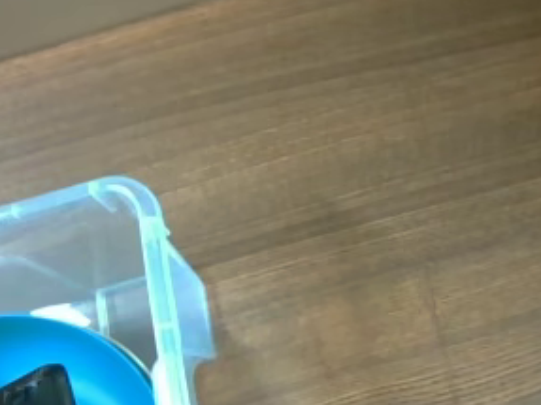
3D dist the point at (53, 55) to the point at (508, 106) = 0.38 metres
dist the point at (327, 358) to the point at (200, 78) = 0.25 metres
which farther the point at (327, 358) or the point at (202, 134) = the point at (202, 134)
the point at (508, 106) or the point at (181, 345) farther away = the point at (508, 106)
the point at (53, 55) range from camera = 0.56 metres
point-to-point distance the point at (442, 98)–the point at (181, 345) = 0.28 metres
the point at (442, 98) camera distance = 0.47 metres
